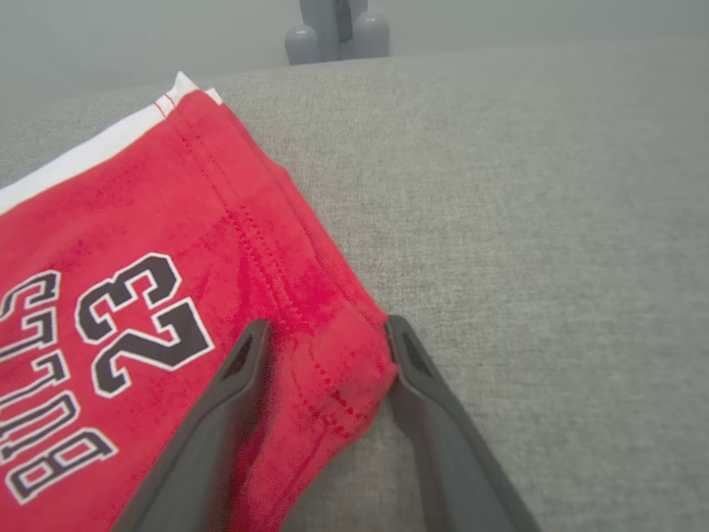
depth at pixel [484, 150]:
11 cm.
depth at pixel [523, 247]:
9 cm.
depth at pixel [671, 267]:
9 cm.
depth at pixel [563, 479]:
7 cm.
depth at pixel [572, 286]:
9 cm.
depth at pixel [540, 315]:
8 cm.
